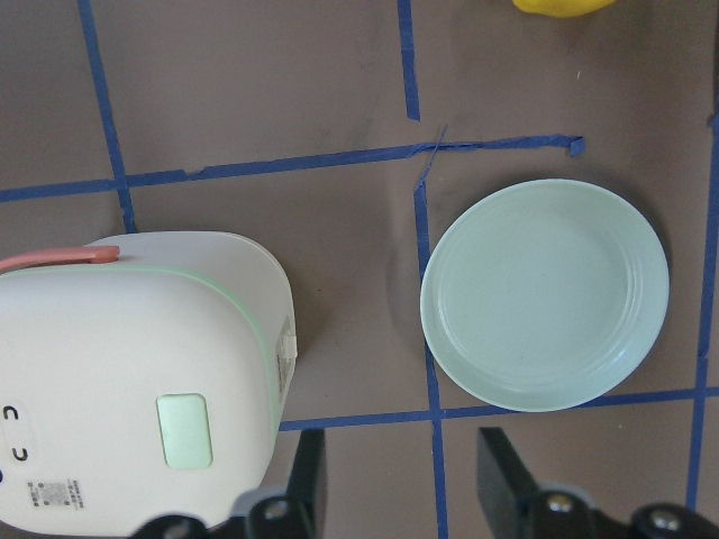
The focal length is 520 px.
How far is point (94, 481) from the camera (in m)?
0.286
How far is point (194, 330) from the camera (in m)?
0.270
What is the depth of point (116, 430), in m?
0.277
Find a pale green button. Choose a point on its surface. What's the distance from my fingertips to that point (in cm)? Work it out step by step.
Where the fingertips would meet: pixel (401, 461), depth ≈ 16.0 cm
Pale green button: pixel (181, 412), depth ≈ 27.4 cm
Forward = object depth - fingertip depth = 27.4 - 16.0 = 11.4 cm
Right of the fingertips ≈ -10.9 cm
Down from the fingertips ≈ 1.8 cm
Straight-line distance = sqrt(forward^2 + right^2 + down^2) = sqrt(11.4^2 + (-10.9)^2 + 1.8^2) = 15.9 cm
